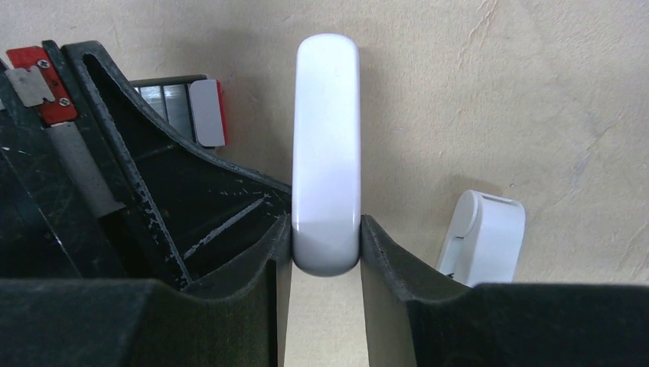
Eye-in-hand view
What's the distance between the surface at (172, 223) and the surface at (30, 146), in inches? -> 2.1in
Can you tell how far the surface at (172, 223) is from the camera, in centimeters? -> 12.8cm
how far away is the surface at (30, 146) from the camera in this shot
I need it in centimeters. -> 8.5cm
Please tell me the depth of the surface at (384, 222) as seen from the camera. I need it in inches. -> 7.7in
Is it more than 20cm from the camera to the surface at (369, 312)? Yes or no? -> no
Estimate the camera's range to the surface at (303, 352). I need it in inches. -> 8.5in
